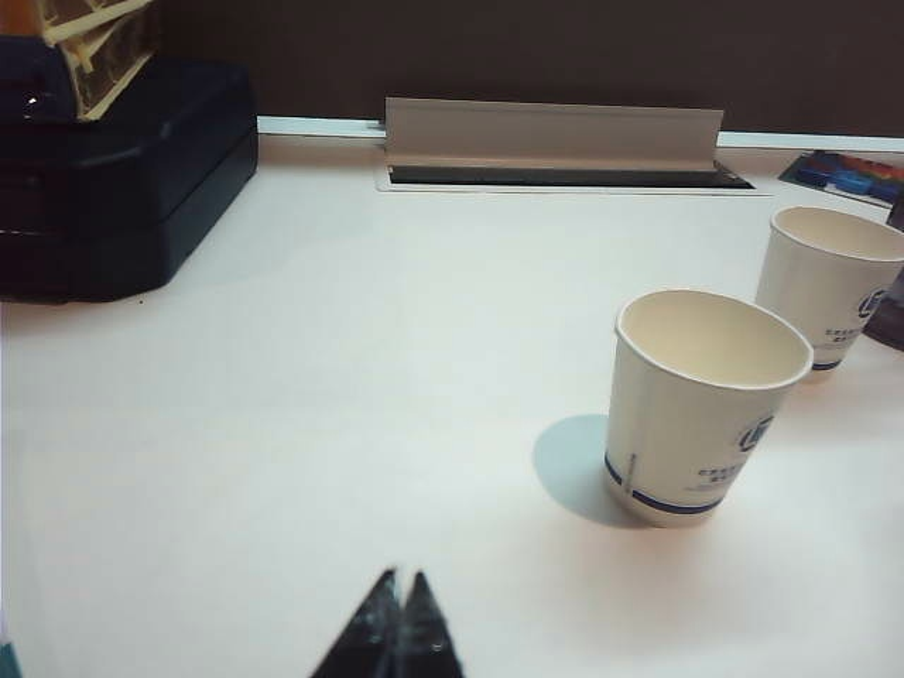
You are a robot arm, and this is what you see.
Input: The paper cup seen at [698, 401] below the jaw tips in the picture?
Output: no
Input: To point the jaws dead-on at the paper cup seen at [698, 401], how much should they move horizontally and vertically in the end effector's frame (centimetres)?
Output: 9.3 to the right, then 5.3 down
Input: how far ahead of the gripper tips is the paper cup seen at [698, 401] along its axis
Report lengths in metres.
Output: 0.130
